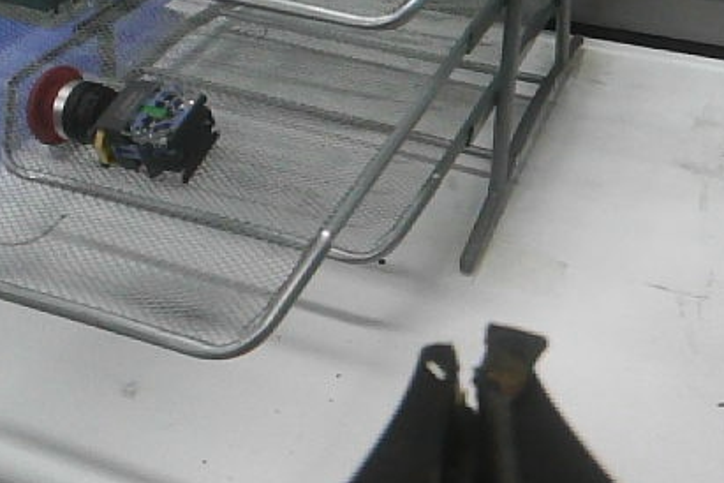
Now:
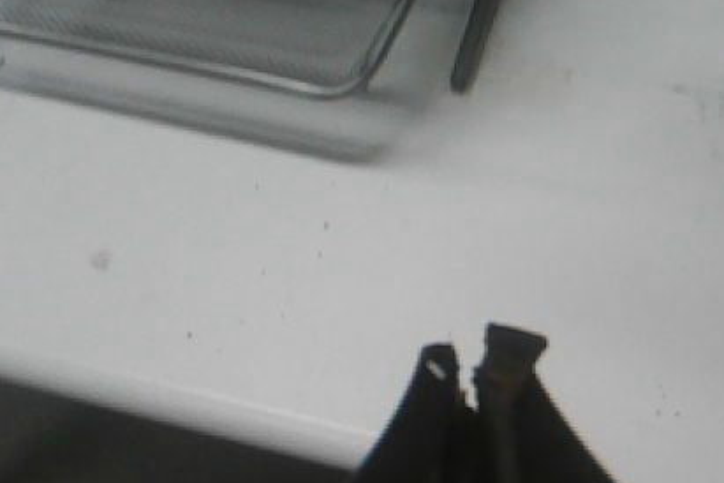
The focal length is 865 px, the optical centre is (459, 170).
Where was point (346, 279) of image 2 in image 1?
[352, 423]
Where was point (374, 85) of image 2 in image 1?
[392, 259]
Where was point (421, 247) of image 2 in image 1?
hidden
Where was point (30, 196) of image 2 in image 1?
[73, 329]
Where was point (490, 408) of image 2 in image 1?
on the gripper
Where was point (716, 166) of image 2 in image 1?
[692, 355]
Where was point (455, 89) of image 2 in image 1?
[463, 269]
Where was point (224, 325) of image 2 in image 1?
[236, 455]
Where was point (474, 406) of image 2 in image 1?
on the gripper
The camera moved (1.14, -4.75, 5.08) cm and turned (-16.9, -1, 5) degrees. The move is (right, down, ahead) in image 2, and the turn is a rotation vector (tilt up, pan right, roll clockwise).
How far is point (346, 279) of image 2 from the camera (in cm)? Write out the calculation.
Match in image 1: (352, 423)
Lens distortion: small
Without the rotation = (352, 423) rotated by (16.9, 1, -5) degrees = (382, 168)
Shift in y = 168 - 279 = -111 px
Pixels from centre = 168 - 170 = -2 px
Depth = (focal length * move down - pixels from centre * move ahead) / shift = (865 * (-4.75) - (-2) * 5.08) / (-111) = (-4108.75 - (-10.16)) / (-111) = -4098.59 / (-111) = 36.9 cm
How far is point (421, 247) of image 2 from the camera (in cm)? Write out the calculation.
Match in image 1: hidden, so can't triangulate
Depth by eye ≈ 37.8 cm
